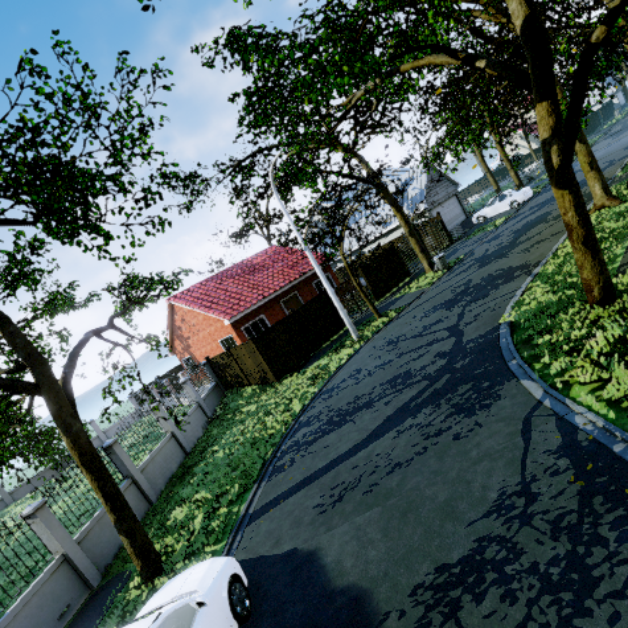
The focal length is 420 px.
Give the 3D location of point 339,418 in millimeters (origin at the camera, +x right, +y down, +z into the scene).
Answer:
(721, 3055, 11894)

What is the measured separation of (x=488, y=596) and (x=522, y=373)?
528cm

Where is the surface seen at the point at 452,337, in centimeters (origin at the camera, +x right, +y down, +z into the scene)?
(431, 81, 1308)

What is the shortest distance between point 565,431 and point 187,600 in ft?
19.6

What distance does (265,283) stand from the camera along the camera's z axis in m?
29.0

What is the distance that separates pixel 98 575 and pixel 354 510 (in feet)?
24.8

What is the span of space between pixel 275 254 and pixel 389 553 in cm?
2957

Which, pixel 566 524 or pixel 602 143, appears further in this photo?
pixel 602 143

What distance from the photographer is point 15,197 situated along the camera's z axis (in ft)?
32.6

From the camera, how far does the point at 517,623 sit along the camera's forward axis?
393cm

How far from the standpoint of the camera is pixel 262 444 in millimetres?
13292

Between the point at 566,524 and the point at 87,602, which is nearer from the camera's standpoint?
the point at 566,524

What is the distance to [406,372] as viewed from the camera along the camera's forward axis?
12.4m

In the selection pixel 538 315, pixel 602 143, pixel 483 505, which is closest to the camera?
pixel 483 505

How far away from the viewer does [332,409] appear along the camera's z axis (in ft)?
42.5

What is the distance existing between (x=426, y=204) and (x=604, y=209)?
18461 millimetres

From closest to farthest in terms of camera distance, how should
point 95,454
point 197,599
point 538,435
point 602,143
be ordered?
point 197,599 < point 538,435 < point 95,454 < point 602,143

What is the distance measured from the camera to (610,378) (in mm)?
6936

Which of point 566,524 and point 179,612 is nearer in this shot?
point 566,524

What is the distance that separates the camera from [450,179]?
127 feet

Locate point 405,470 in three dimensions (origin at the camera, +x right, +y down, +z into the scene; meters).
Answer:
(1.69, 2.92, 7.58)

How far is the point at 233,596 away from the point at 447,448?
435 cm

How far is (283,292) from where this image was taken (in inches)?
1147
